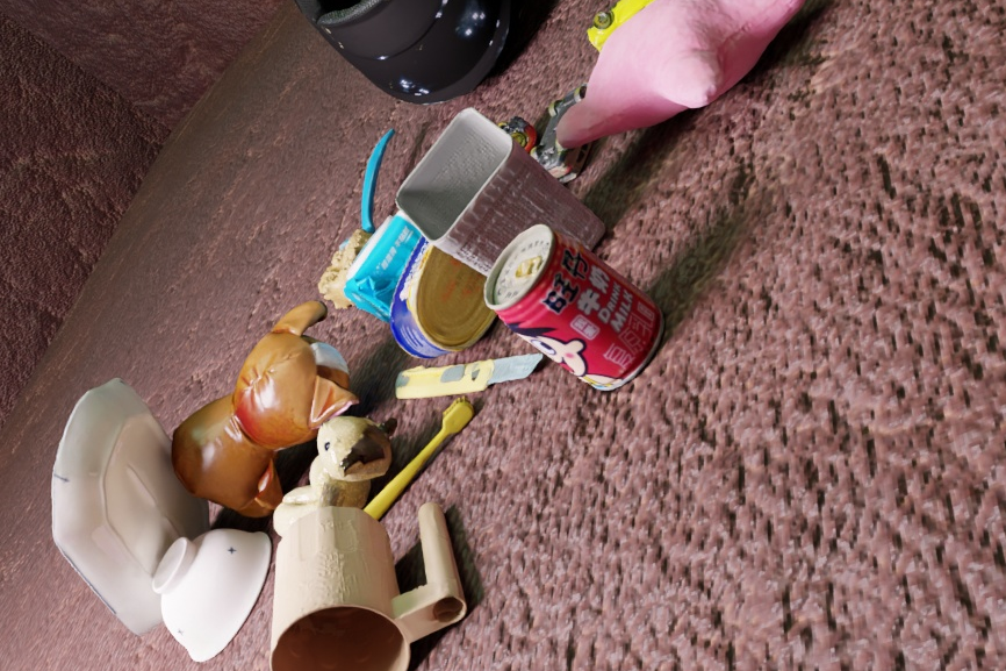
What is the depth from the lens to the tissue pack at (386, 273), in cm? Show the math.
Edge pixels: (402, 213), (363, 310)
Physical span across the view ≈ 9.3 cm
Apparent span = √((402 - 363)² + (310 - 213)²) = 105 px
Focal length ≈ 1070 px
Distance = focal length · physical span / apparent span = 1070 · 9.3 / 105 = 94.8 cm
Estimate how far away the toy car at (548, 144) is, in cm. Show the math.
Edge pixels: (583, 85), (562, 183)
Physical span across the view ≈ 8.3 cm
Apparent span = √((583 - 562)² + (183 - 85)²) = 100 px
Distance = focal length · physical span / apparent span = 1070 · 8.3 / 100 = 88.8 cm
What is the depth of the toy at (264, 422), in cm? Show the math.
Edge pixels: (326, 310), (174, 472)
Physical span across the view ≈ 19.4 cm
Apparent span = √((326 - 174)² + (472 - 310)²) = 222 px
Distance = focal length · physical span / apparent span = 1070 · 19.4 / 222 = 93.5 cm
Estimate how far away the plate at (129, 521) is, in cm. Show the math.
Edge pixels: (111, 380), (142, 633)
Physical span across the view ≈ 22.4 cm
Apparent span = √((142 - 111)² + (633 - 380)²) = 255 px
Distance = focal length · physical span / apparent span = 1070 · 22.4 / 255 = 94.0 cm
